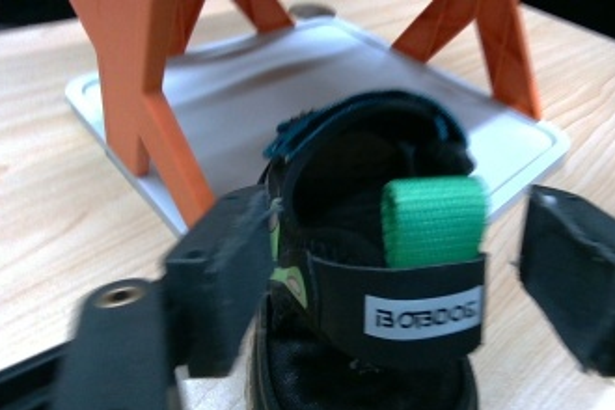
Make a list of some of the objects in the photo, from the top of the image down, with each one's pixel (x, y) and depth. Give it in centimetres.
orange plastic stand: [133, 41]; 12.5 cm
white tray: [228, 99]; 27.6 cm

